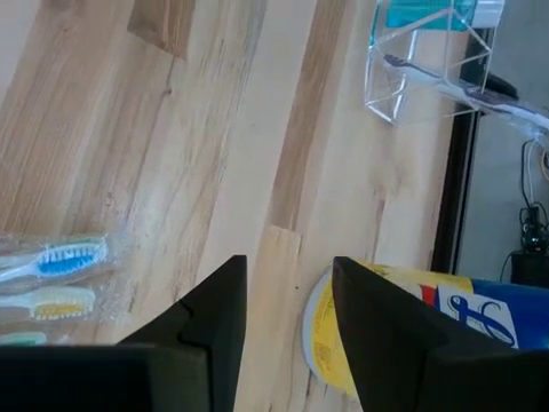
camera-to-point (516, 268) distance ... 264.2 cm
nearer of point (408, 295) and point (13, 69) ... point (408, 295)
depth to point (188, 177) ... 24.2 cm
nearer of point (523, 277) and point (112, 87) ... point (112, 87)
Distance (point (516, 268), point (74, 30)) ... 307.1 cm
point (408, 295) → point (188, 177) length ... 18.7 cm
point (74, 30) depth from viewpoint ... 20.2 cm
